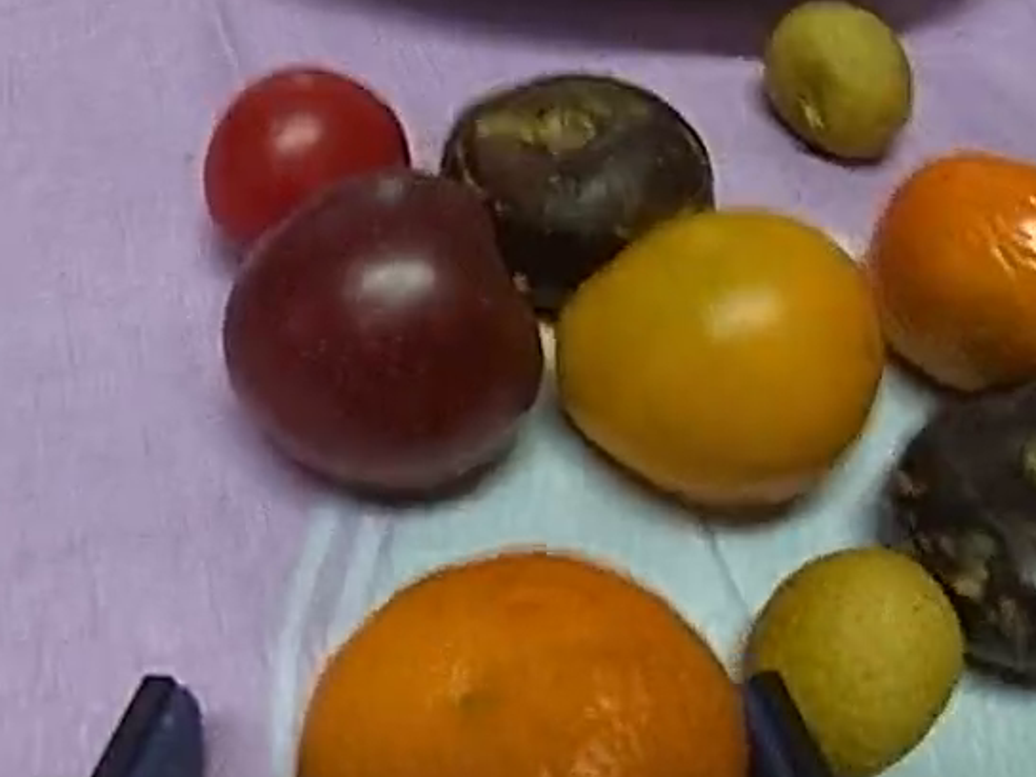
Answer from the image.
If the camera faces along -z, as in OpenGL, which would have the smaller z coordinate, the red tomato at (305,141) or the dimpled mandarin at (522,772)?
The red tomato
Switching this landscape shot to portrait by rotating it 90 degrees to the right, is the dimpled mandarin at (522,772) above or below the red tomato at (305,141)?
Below
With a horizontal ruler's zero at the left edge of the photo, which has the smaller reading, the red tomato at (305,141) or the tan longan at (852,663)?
The red tomato
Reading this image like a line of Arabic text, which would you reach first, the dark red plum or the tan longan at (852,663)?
The tan longan
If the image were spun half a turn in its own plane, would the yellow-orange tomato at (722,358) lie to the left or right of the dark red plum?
Left
